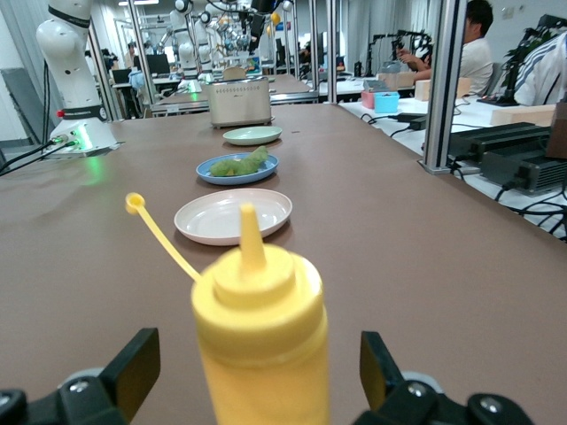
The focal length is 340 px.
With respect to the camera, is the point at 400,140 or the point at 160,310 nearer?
the point at 160,310

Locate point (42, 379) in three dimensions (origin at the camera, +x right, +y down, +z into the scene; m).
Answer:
(-0.226, 0.154, 0.316)

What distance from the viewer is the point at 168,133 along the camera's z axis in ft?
4.57

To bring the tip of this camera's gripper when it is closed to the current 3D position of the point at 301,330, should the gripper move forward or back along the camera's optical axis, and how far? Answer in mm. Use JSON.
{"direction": "back", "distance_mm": 23}

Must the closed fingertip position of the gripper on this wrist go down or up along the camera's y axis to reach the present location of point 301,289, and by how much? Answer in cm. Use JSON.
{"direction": "up", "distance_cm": 2.7}

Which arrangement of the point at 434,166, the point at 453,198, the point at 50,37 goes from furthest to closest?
the point at 50,37 → the point at 434,166 → the point at 453,198

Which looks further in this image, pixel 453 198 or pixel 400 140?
pixel 400 140

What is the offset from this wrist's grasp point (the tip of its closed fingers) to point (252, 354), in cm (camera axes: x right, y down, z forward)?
(-0.2, -0.3, -2.6)

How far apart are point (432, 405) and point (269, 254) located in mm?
89

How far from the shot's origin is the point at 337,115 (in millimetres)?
1482

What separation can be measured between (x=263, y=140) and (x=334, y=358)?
859mm

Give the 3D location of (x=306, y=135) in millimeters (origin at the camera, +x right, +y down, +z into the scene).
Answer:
(73, -270, 1175)

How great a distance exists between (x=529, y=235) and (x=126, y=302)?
55.3 centimetres

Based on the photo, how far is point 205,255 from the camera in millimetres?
498

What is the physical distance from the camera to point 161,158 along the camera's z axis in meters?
1.03

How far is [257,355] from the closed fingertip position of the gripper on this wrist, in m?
0.03

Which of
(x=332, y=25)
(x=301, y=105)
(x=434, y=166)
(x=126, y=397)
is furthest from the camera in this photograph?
(x=301, y=105)

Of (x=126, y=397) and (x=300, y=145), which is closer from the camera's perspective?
(x=126, y=397)

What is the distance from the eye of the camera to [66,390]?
102 mm

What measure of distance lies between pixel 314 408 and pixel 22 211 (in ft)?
2.61

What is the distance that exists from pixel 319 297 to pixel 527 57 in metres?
2.01

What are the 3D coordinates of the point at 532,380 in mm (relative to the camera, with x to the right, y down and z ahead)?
(204, 137, 280)

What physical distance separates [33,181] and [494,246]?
107.5cm

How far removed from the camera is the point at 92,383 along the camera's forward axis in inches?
4.31

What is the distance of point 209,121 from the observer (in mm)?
1578

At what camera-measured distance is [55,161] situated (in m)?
1.10

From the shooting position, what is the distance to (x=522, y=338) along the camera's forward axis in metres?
0.32
